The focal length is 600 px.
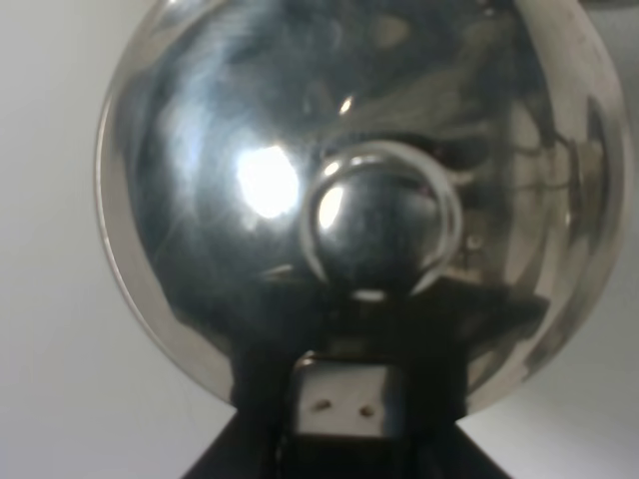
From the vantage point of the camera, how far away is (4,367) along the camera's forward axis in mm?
294

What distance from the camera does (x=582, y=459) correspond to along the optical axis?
19.6 cm

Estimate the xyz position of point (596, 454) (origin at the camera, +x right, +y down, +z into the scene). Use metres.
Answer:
(0.084, 0.065, 0.190)

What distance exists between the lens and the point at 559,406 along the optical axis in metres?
0.197

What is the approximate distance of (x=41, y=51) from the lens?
27.7cm

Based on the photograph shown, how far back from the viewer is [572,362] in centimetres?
18.6

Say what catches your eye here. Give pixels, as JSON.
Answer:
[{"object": "round knob", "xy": [384, 221]}]

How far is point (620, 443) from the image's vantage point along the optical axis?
0.180 metres

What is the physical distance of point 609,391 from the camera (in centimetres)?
17.8

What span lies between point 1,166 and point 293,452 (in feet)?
0.835

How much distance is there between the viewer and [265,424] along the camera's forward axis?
0.096m

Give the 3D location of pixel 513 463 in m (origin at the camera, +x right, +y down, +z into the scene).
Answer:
(0.070, 0.081, 0.225)
